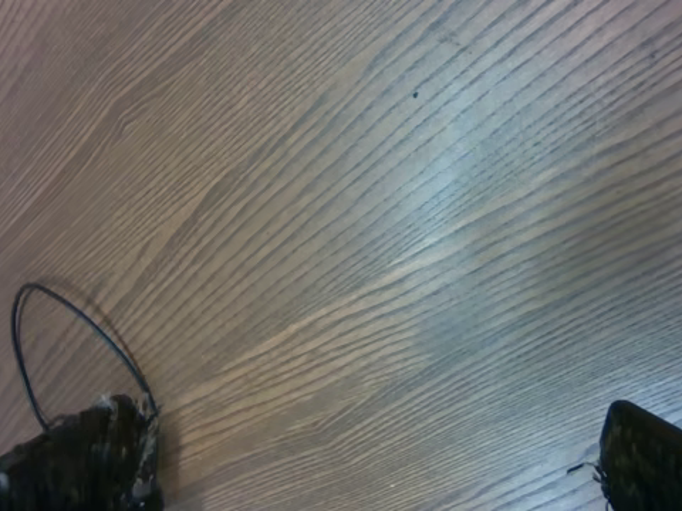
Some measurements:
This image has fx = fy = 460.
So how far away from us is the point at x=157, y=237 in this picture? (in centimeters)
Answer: 38.4 centimeters.
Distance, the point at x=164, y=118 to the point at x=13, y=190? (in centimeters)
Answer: My estimate is 18.5 centimeters.
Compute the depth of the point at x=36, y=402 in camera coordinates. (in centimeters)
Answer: Maybe 48.2 centimeters.
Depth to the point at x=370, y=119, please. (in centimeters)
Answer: Estimated at 29.7 centimeters.
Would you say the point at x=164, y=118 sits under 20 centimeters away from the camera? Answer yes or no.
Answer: No.
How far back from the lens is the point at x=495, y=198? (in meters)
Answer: Roughly 0.275 meters.
